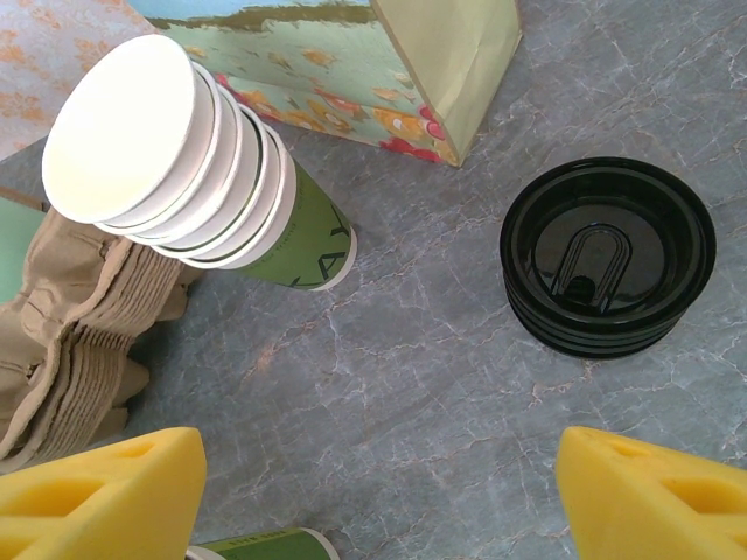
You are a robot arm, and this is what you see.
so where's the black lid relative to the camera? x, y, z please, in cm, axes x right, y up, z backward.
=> (11.3, 1.8, -22.3)
